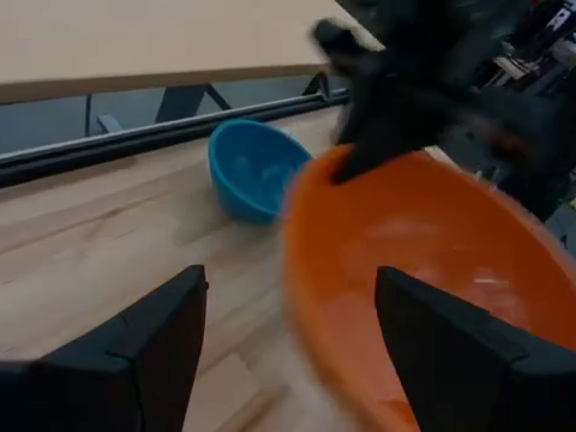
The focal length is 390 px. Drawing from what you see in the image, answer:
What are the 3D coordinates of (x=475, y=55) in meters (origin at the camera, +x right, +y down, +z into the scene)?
(0.118, -0.101, 0.252)

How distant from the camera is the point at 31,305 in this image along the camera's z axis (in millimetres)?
306

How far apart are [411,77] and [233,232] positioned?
0.272 meters

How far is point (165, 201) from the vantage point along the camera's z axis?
0.444 m

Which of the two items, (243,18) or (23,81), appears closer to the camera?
(23,81)

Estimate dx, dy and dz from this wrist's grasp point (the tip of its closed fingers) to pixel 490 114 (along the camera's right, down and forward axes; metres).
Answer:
(0.112, -0.078, 0.118)

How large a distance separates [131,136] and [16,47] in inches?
6.26

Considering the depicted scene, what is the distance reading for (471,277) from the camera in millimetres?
287

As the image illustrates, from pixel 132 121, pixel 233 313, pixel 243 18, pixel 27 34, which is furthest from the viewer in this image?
pixel 132 121

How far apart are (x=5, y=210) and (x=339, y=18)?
953mm

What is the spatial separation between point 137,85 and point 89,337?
51.9cm

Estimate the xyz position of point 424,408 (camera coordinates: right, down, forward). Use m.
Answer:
(0.029, 0.041, 0.085)

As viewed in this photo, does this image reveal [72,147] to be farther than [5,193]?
Yes

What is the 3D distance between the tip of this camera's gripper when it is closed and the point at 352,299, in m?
0.175

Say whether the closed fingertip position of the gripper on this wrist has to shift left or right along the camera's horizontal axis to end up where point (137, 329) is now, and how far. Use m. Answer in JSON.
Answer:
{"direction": "left", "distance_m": 0.030}

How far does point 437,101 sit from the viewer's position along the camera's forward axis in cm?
25.2

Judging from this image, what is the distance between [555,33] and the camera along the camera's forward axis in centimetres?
274.2

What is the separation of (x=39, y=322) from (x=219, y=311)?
160 millimetres

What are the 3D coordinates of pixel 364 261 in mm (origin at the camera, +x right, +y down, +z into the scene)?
(57, 34, 297)

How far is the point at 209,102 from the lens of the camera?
6.388 ft

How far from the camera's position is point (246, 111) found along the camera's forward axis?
620 millimetres

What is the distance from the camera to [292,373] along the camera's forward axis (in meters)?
0.389

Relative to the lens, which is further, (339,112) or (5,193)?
(339,112)

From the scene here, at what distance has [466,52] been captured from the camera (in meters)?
0.247

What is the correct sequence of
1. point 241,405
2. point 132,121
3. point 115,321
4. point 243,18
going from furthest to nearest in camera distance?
1. point 132,121
2. point 243,18
3. point 241,405
4. point 115,321

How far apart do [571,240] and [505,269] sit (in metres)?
3.582

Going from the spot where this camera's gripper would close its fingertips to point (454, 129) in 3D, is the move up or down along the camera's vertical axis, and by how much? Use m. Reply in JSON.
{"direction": "up", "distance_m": 0.078}
